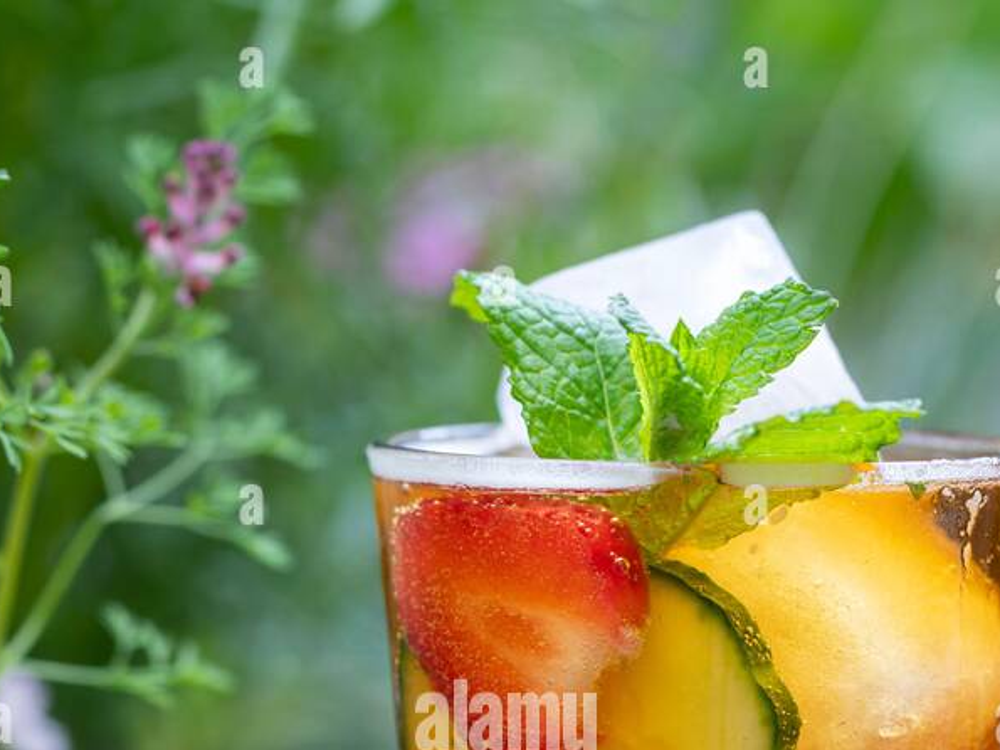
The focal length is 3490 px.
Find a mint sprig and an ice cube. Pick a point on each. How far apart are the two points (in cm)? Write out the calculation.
Mint sprig: at (664, 375), depth ≈ 43.0 cm
Ice cube: at (696, 300), depth ≈ 46.0 cm
Gap across the image ≈ 1.5 cm
Depth gap = 46.0 − 43.0 = 3.0 cm
Total distance = √(gap across the image² + depth gap²) = √(1.5² + 3.0²) = 3.4 cm
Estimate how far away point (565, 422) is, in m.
0.435
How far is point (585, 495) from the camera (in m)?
0.426
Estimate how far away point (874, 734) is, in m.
0.437
